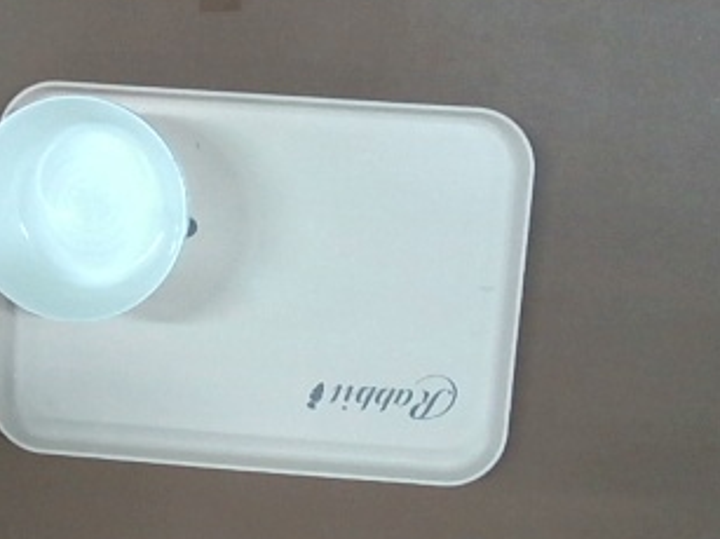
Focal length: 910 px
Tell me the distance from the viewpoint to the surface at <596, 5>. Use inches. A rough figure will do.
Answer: Depth: 21 in.
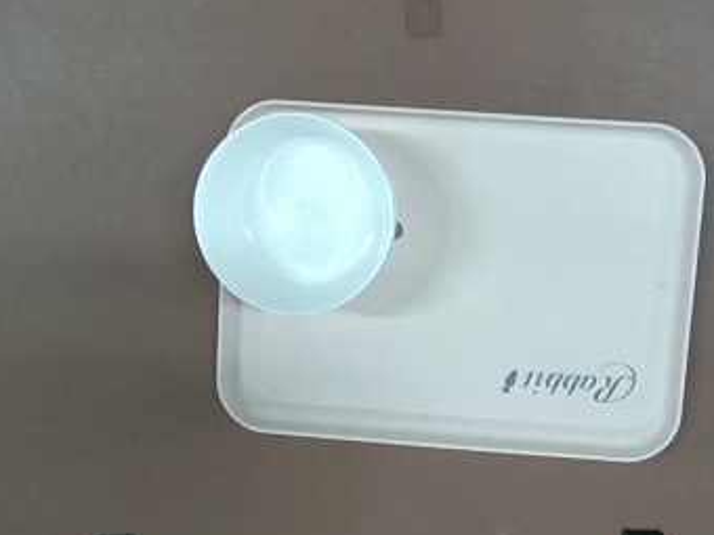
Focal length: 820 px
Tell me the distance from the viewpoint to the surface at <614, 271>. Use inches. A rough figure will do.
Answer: Depth: 20 in.
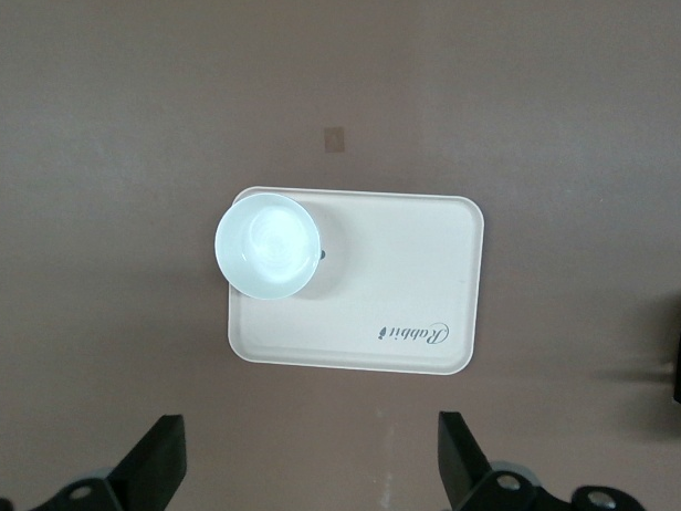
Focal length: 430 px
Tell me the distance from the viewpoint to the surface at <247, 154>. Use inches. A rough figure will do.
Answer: Depth: 21 in.
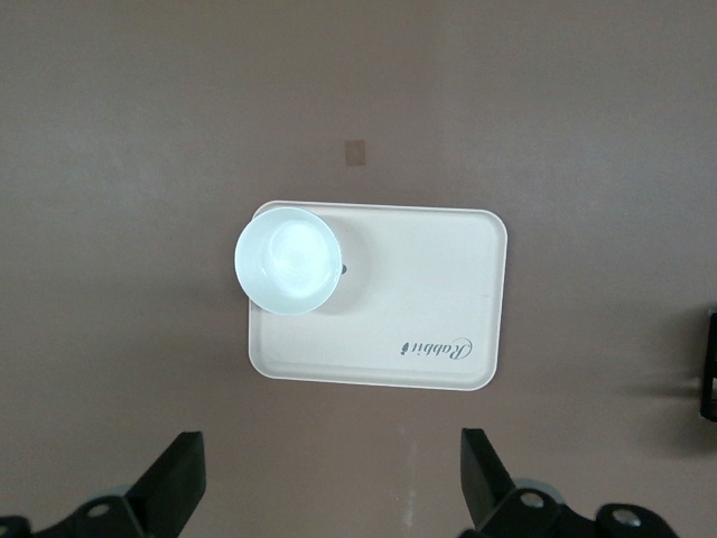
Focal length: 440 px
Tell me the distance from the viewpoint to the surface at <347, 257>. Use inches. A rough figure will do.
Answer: Depth: 21 in.
